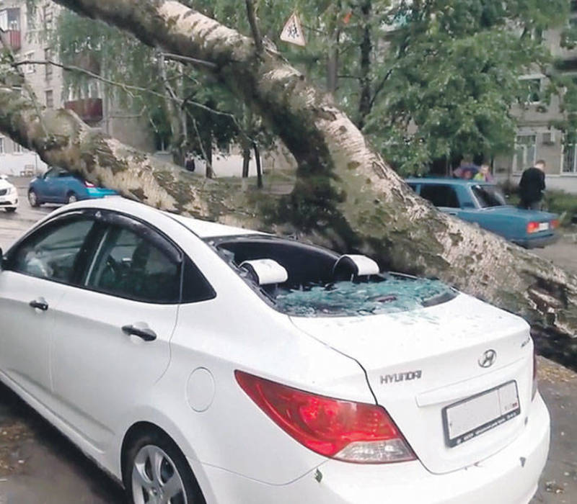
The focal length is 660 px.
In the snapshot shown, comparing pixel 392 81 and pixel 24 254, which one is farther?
pixel 392 81

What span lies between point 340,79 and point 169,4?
44.8 feet

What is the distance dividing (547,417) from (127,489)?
187 centimetres

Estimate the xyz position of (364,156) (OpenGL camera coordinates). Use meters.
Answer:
(0.50, 0.63, -4.31)

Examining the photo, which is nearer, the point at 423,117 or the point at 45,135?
the point at 45,135

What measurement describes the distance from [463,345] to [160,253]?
135 cm

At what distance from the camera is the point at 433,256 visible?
4.22 meters

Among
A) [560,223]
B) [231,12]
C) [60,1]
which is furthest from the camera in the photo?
[560,223]

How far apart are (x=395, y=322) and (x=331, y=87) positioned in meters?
14.8

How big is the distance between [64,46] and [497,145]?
1394cm

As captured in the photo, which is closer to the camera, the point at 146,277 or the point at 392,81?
the point at 146,277

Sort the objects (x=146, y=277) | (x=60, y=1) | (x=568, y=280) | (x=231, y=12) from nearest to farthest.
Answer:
(x=146, y=277), (x=568, y=280), (x=60, y=1), (x=231, y=12)

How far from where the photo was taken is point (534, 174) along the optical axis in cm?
1408

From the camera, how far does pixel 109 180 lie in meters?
4.66

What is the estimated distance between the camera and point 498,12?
16281 millimetres

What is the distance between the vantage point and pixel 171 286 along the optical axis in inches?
109

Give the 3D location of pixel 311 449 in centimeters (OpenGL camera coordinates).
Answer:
(7, -65, -216)

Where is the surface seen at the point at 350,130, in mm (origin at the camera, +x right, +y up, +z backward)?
(409, 805, -4352)

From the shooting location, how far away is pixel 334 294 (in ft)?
9.66

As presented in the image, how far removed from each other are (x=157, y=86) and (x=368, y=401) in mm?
6213

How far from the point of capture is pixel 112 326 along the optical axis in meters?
2.88

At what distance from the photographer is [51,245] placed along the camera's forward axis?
3748 mm

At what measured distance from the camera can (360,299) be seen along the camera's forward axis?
2.84 meters
